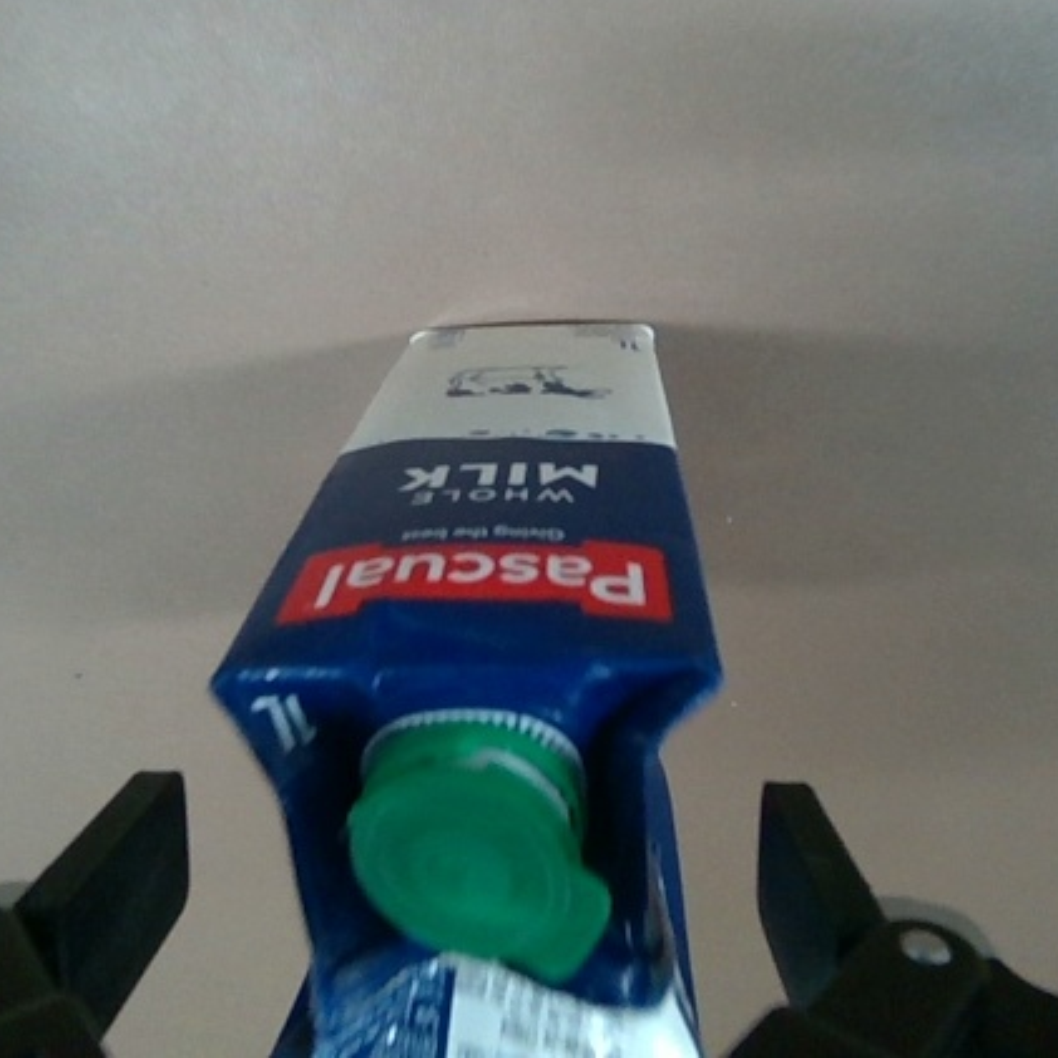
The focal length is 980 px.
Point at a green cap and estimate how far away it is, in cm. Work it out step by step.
Location: (468, 812)
Edge pixels: (453, 952), (520, 717)
Size in the image = √((520 - 453)² + (952 - 717)²) = 244 px
True size ≈ 3.2 cm
Depth = focal length × true size / size in the image = 980 × 3.2 / 244 = 12.9 cm
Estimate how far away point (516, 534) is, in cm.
15.2
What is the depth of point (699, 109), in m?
0.271
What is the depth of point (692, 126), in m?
0.273
